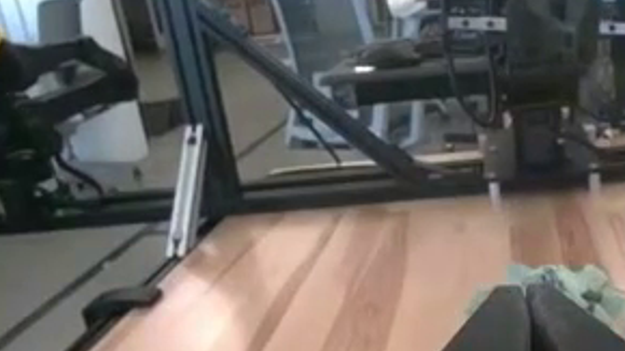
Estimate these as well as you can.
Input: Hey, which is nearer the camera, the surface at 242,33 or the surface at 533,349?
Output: surface at 533,349
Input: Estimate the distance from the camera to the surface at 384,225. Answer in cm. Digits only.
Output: 69.5
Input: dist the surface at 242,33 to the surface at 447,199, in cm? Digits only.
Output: 28.2
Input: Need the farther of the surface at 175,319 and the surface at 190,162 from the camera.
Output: surface at 190,162
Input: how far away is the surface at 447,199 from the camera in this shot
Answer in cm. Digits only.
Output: 73.8
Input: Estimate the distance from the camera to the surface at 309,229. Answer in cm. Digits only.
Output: 72.7
